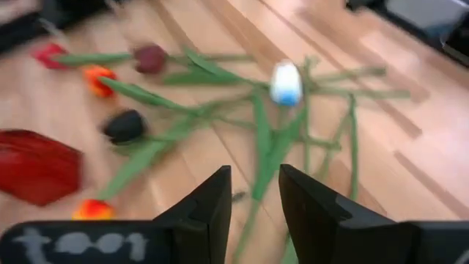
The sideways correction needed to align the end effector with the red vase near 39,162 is 7.6 inches left.
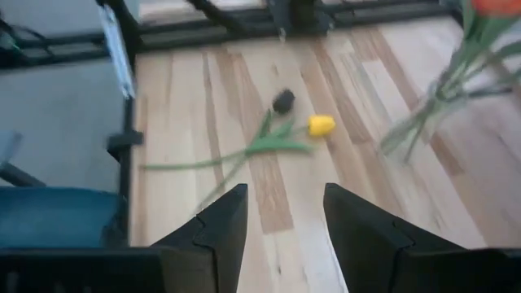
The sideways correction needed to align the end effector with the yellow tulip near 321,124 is 3.4 inches right.
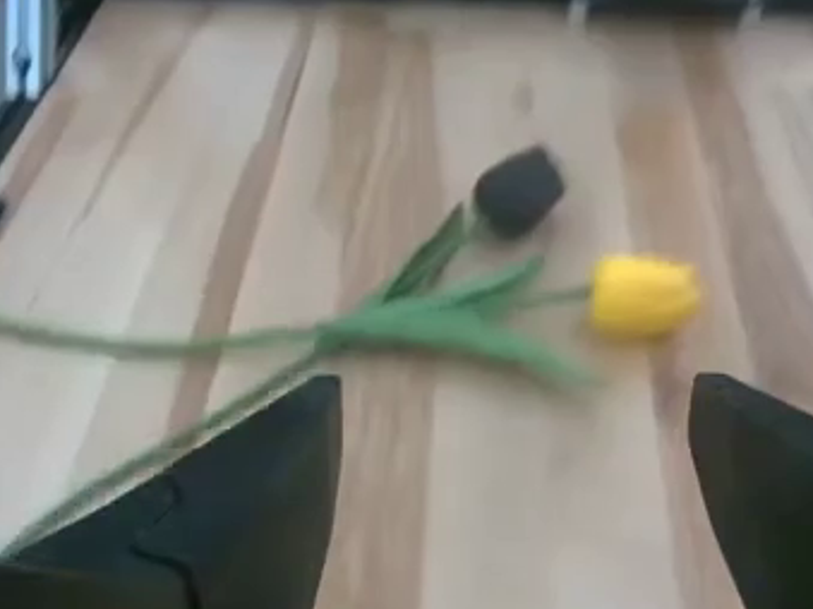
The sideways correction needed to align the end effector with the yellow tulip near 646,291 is 2.8 inches right.
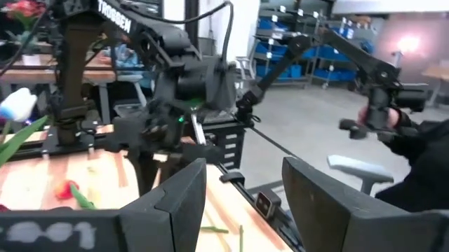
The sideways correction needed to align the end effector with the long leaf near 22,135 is 12.0 inches left.
